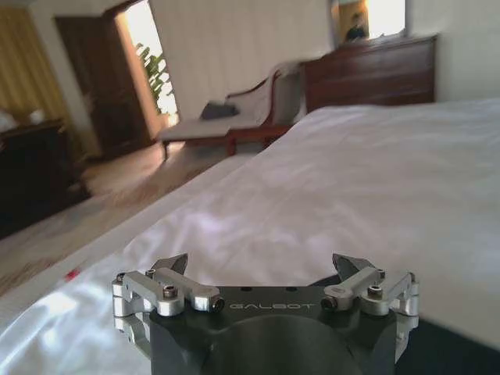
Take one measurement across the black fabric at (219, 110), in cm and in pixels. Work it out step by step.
Real size ≈ 44.8 cm
Endpoints: (202, 110), (238, 110)
Apparent size = 238 - 202 = 36 px
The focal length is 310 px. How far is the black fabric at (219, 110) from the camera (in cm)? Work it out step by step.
Distance from the camera = focal length * real size / apparent size = 310 * 44.8 / 36 = 385.8 cm
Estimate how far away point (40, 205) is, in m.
2.807
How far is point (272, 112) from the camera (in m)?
2.988
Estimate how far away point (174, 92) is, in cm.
435.4
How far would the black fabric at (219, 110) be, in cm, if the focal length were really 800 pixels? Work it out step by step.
Distance from the camera = focal length * real size / apparent size = 800 * 44.8 / 36 = 995.6 cm
